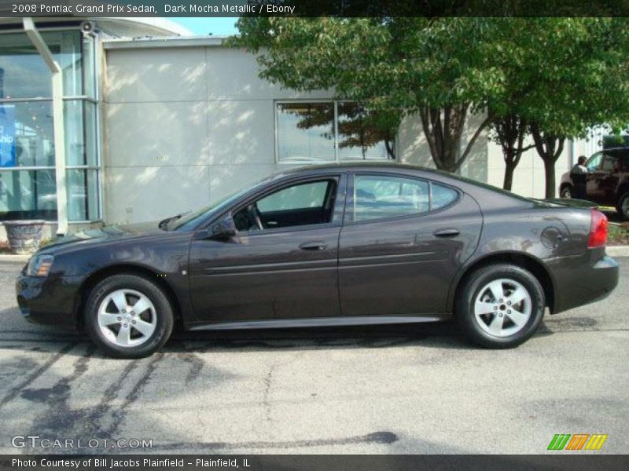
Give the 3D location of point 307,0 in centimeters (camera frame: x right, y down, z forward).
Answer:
(-11, -361, 988)

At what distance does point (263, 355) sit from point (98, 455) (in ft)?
6.50

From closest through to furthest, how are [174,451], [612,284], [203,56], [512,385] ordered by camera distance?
[174,451] → [512,385] → [612,284] → [203,56]

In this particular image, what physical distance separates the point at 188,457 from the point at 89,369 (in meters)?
1.87

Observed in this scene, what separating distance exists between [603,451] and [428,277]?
6.59ft

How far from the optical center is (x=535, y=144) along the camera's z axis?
43.4 feet

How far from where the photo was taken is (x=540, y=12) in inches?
372

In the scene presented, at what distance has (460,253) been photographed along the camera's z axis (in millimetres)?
5266

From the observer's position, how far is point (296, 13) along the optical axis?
983cm

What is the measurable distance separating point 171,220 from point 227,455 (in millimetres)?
3074

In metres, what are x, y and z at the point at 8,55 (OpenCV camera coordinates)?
(-6.06, -3.57, 12.73)

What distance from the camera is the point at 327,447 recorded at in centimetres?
366

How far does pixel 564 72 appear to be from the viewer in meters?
9.18

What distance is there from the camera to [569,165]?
16.9 m

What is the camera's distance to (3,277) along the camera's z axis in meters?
9.04

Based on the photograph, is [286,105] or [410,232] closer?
[410,232]

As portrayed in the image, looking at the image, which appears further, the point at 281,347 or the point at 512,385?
the point at 281,347

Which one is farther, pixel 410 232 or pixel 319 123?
pixel 319 123

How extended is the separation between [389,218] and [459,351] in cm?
126

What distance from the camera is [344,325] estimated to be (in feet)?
17.4

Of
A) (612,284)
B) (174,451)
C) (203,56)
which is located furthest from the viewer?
(203,56)

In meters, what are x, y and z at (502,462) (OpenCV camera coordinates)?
(1.01, 1.22, 3.46)

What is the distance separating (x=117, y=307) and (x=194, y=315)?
0.62 metres
